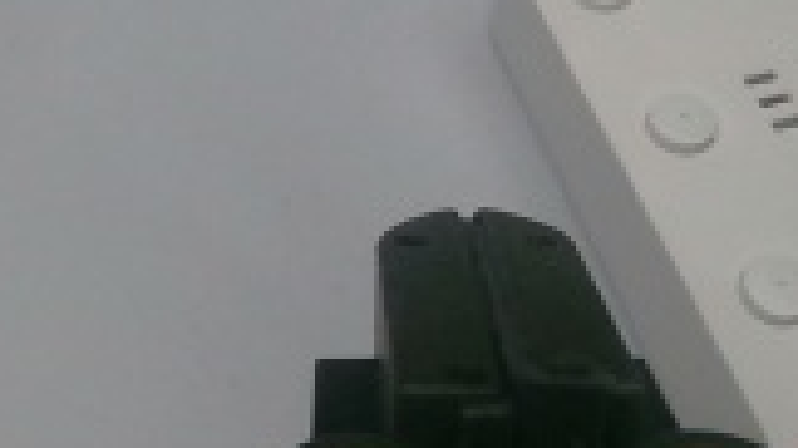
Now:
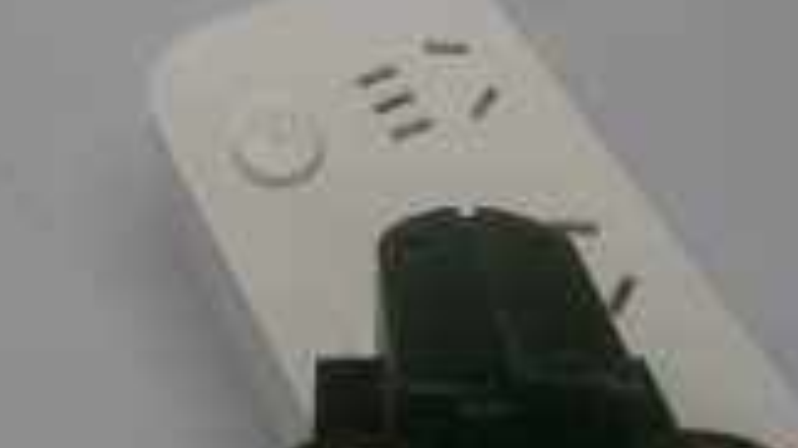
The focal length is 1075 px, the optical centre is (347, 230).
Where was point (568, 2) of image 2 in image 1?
out of view
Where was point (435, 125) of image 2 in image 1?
out of view
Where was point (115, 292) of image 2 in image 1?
[455, 92]
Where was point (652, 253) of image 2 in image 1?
out of view
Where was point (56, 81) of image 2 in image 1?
out of view
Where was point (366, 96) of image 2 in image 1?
out of view
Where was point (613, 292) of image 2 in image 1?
out of view
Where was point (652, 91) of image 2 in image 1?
out of view
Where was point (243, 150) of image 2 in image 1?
out of view
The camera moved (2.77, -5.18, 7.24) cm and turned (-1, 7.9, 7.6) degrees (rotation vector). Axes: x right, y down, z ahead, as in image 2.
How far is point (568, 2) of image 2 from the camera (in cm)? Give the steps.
In image 1: out of view, so can't triangulate
Depth by eye ≈ 24.1 cm
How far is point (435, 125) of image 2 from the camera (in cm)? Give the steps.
In image 1: out of view, so can't triangulate
Depth by eye ≈ 18.2 cm
